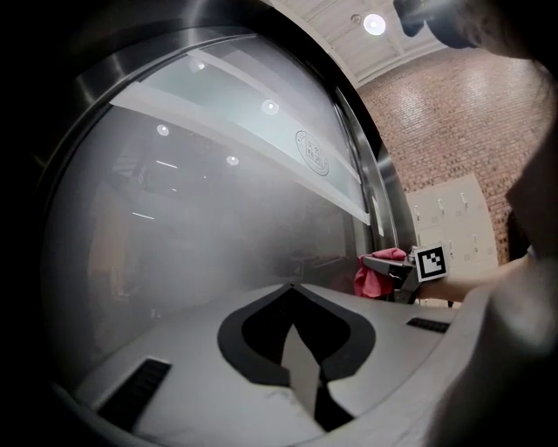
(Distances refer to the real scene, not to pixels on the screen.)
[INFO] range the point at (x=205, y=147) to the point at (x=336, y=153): 440 millimeters
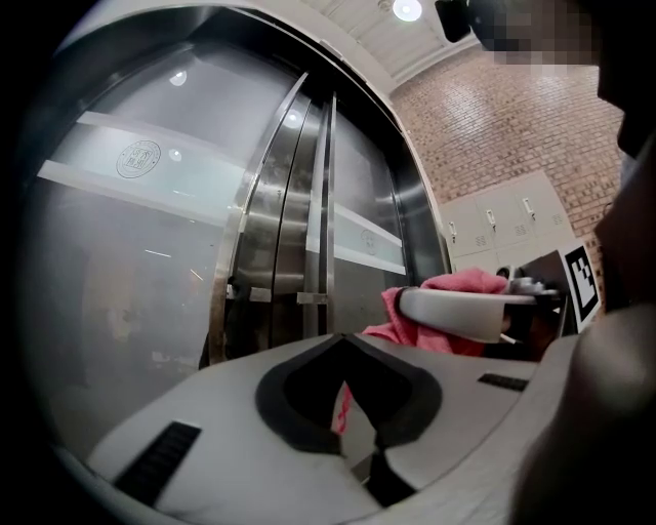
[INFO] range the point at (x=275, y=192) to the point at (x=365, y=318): 552 millimeters
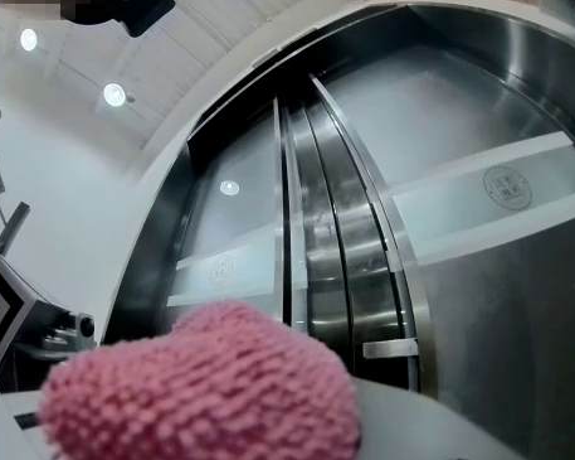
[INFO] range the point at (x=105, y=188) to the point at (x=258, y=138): 3739 millimeters
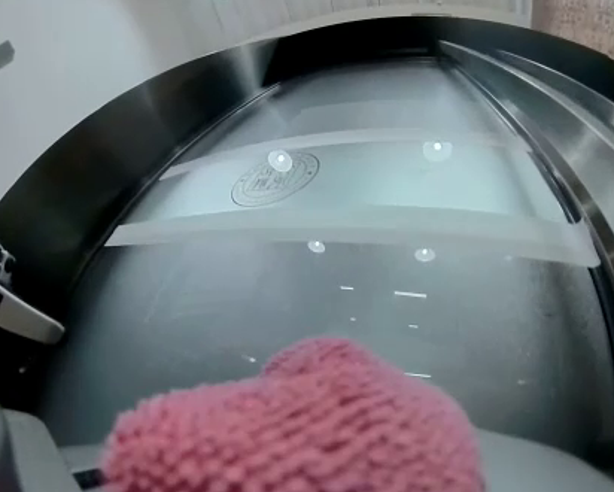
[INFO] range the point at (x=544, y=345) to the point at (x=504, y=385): 43 millimeters
